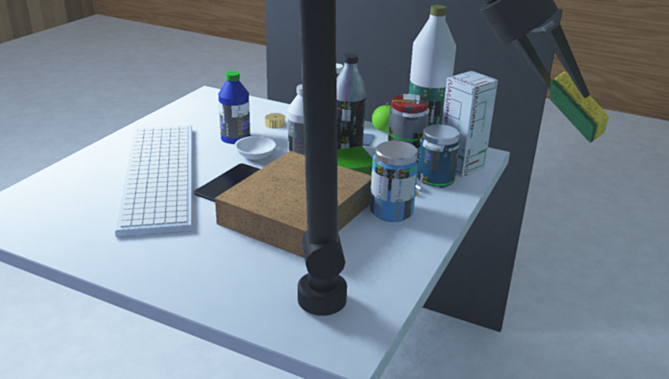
Input: Distance, the spot at pixel column 376, row 182 to the bottle located at column 233, row 110? Measure in meters. Number only.
Output: 0.42
Input: The box located at column 282, row 202 is less than 2 m from camera, true? Yes or no?
Output: Yes
Input: dist the jar located at column 394, row 181 to the spot at pixel column 352, row 132? Measure in meters. Number only.
Output: 0.27
Input: i need the depth for the jar located at column 394, row 181
Measure in meters. Number only.
Output: 1.18
Input: Which lies at a shorter distance from the camera: the spot at pixel column 376, row 182 or the sponge located at column 578, row 107?
Output: sponge located at column 578, row 107
Input: What depth would a depth sensor at the camera report for the bottle located at column 233, row 110? Measure in meters. Number only.
Output: 1.45
Input: The spot at pixel column 352, row 132 nearer to the lens than the spot at pixel column 214, row 336? Yes or no?
Output: No
